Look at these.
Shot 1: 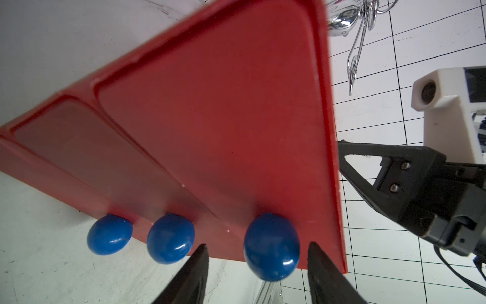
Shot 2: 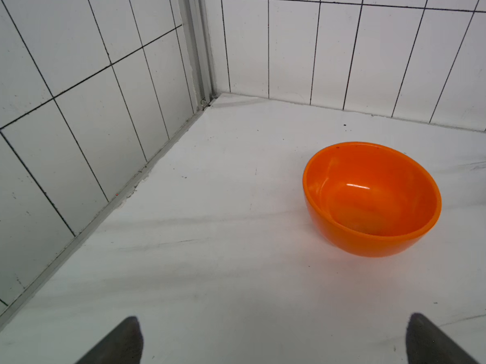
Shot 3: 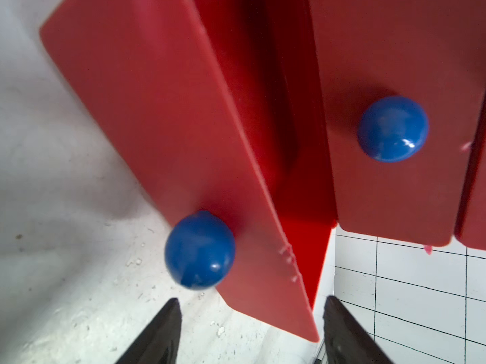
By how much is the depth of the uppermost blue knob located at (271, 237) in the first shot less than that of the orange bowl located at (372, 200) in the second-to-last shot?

0.194 m

